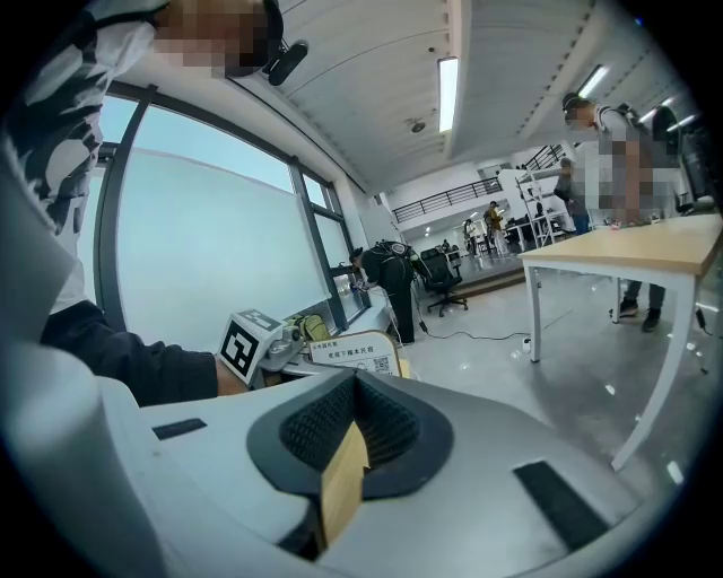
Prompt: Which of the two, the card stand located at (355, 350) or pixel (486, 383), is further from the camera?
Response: pixel (486, 383)

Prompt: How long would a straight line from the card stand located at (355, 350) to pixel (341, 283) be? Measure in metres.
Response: 2.00

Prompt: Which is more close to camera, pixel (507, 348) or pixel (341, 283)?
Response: pixel (507, 348)

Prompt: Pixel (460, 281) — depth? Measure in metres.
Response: 2.23

